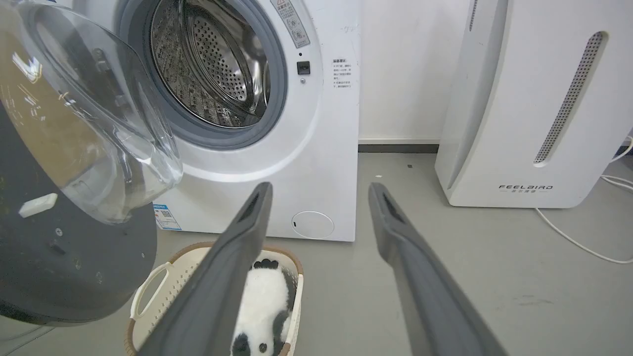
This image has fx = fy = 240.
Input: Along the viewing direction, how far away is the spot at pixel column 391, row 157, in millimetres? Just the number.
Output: 1035
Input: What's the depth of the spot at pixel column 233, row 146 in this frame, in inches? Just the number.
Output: 21.7
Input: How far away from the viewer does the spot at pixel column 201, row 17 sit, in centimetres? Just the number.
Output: 72.1
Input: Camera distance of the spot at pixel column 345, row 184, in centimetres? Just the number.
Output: 54.7
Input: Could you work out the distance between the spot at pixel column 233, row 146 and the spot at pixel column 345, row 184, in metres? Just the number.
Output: 0.268
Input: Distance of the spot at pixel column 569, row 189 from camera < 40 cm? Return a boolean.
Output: False
